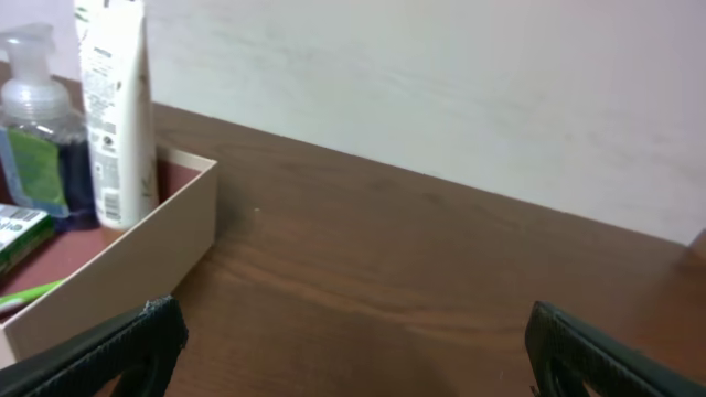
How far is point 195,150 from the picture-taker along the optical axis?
0.515 meters

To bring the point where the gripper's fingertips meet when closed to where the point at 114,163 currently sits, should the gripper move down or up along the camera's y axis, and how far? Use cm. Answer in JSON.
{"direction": "up", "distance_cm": 6.0}

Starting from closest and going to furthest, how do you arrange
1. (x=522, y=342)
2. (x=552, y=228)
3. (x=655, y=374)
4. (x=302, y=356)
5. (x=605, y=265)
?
(x=655, y=374), (x=302, y=356), (x=522, y=342), (x=605, y=265), (x=552, y=228)

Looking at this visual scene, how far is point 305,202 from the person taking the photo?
0.463 metres

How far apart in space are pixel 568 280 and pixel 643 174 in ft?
0.872

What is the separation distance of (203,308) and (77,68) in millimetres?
584

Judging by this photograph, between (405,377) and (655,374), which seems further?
(405,377)

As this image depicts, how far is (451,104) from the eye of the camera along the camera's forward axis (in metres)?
0.557

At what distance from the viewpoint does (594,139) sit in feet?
1.804

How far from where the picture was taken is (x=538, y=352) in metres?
0.089

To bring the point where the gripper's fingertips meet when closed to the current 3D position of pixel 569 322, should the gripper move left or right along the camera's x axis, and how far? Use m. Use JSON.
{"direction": "right", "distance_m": 0.048}

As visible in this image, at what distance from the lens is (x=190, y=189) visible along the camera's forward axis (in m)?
0.280

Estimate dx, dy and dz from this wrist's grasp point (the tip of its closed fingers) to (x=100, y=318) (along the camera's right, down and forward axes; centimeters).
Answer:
(-15.0, 3.9, 11.9)

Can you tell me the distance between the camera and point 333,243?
0.404 m

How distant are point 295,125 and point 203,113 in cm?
16.7

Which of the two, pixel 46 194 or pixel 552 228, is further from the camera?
pixel 552 228

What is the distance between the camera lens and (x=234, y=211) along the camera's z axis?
16.23 inches

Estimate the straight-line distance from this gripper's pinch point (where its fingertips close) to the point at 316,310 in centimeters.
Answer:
23.3

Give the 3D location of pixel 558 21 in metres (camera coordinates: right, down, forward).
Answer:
(0.286, -0.240, 0.485)

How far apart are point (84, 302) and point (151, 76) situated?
0.530 metres

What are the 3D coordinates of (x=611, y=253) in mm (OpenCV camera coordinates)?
(396, 85, 536)

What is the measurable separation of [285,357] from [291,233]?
0.156 meters

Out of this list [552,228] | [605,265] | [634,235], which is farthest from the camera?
[634,235]

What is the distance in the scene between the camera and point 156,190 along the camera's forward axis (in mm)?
313

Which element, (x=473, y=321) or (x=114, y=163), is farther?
(x=473, y=321)

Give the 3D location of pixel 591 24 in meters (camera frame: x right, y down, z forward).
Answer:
(0.329, -0.234, 0.482)

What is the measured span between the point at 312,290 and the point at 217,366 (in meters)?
0.107
